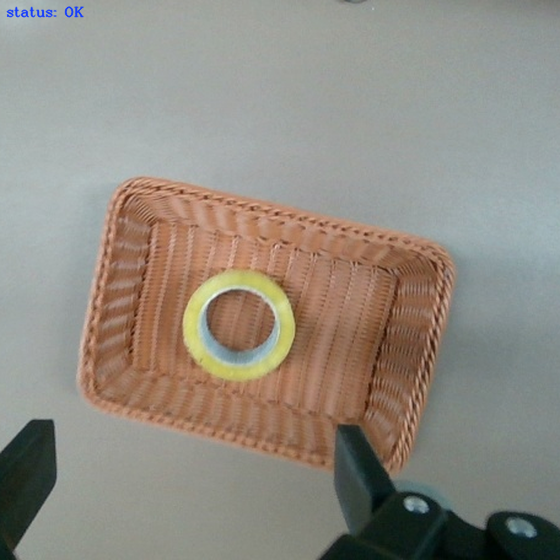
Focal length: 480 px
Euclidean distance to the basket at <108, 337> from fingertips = 14.5 inches
